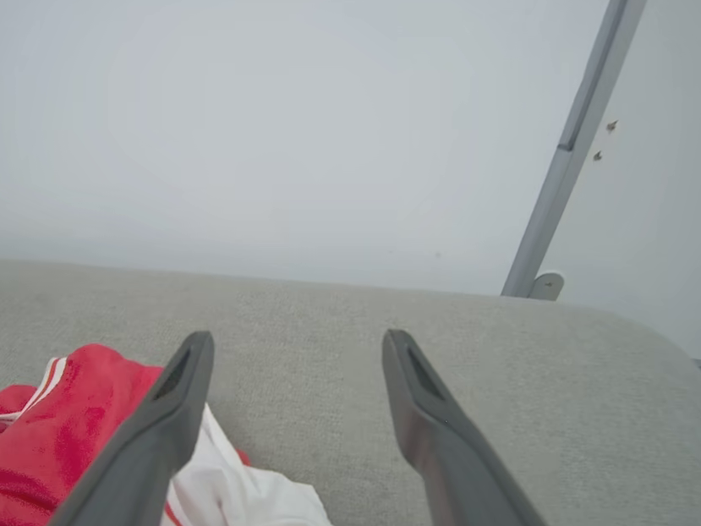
Q1. Straight-line distance, pixel <16, 216> to the slanted grey metal post seen at <581, 127>? In inches, please.
A1. 31.2 inches

Q2. How far into the scene is pixel <29, 471>, counting from the camera? In inches, please.
A2. 6.1 inches

Q3. Where along the depth axis is the slanted grey metal post seen at <581, 127>, counting from the camera? In inches, please.
A3. 22.8 inches

Q4. Which one is more distant from the lens: pixel <16, 216> or pixel <454, 381>?
A4. pixel <16, 216>

Q5. What's the range from the camera to pixel <615, 117>? In inches, please.
A5. 23.0 inches

Q6. What is the distance between pixel <454, 381> and pixel <221, 379>, measured point to point? In inches, please.
A6. 7.5 inches

Q7. what depth is pixel <265, 156> at
In inches, please.
A7. 21.2 inches

Q8. Give me the depth of pixel <221, 379>. In inches, please.
A8. 12.6 inches

